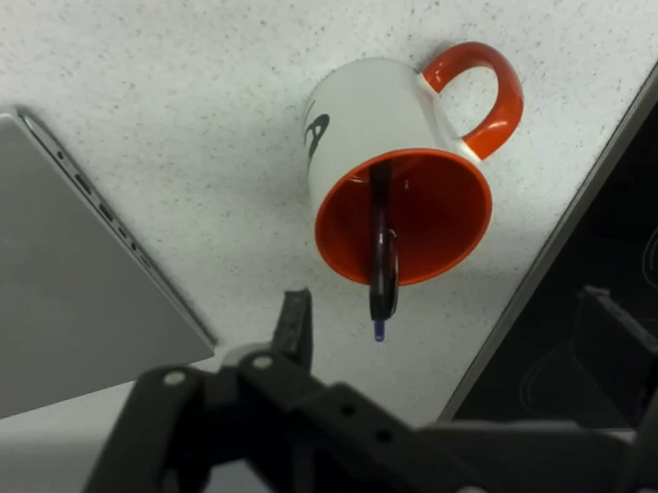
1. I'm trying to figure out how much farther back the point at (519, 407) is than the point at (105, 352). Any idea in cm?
~15.0 centimetres.
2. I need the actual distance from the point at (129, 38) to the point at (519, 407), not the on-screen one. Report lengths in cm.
~50.7 centimetres.
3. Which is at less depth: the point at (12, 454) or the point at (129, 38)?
The point at (129, 38).
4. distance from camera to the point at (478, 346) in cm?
~47.3 centimetres.
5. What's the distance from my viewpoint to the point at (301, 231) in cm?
~35.5 centimetres.
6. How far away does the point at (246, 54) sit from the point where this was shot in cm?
~27.0 centimetres.
